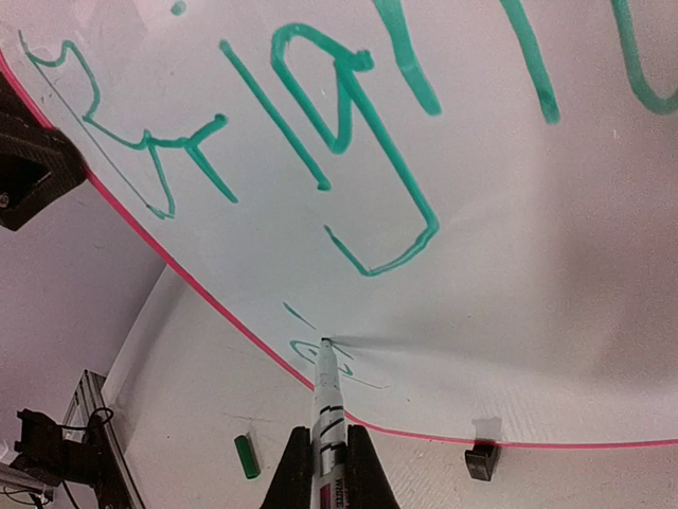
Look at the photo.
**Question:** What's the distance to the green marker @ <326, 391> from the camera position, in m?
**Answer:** 0.109 m

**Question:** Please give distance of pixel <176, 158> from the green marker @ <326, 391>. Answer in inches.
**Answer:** 3.2 in

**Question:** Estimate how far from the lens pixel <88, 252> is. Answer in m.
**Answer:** 0.506 m

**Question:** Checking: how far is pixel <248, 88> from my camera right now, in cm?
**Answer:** 6.8 cm

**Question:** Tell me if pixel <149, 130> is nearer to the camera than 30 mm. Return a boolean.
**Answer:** False

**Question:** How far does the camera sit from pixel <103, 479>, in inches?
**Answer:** 14.9 in

